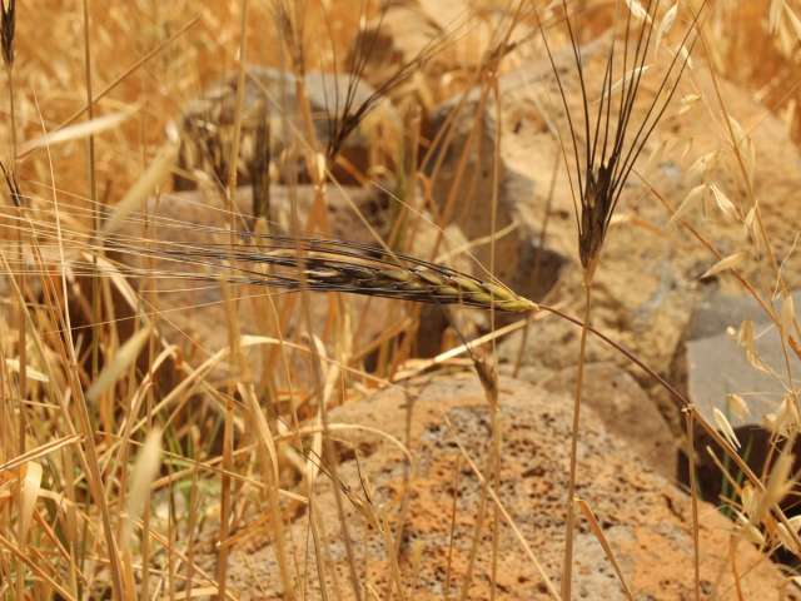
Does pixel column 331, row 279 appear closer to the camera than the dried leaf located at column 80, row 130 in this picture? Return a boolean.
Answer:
false
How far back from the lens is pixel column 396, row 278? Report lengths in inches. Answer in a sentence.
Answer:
Measured from the camera, pixel column 396, row 278 is 41.5 in away.
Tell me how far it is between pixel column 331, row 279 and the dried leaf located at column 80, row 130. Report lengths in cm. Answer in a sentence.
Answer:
From pixel column 331, row 279 to the dried leaf located at column 80, row 130 it is 27.1 cm.
